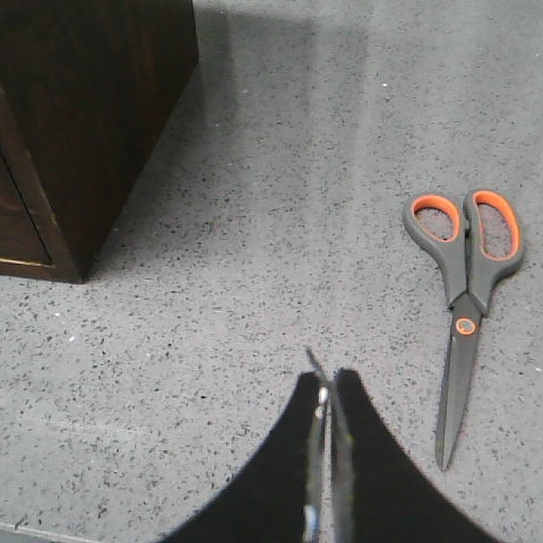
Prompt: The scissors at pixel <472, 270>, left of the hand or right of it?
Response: Right, as far as I can tell.

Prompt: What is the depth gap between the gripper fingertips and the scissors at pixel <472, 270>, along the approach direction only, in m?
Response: 0.212 m along the approach axis.

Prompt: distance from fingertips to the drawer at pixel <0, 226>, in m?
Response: That's about 0.244 m.

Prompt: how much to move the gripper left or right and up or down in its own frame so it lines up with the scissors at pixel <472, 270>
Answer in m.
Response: Shift 0.087 m to the right and 0.053 m down.

